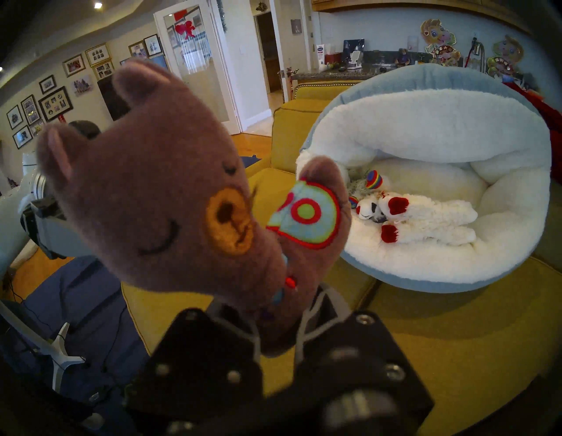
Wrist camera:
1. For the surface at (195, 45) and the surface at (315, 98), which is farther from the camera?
the surface at (195, 45)
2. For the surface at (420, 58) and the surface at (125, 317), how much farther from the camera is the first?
approx. 0.7 feet
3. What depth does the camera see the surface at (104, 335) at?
approx. 3.6 feet
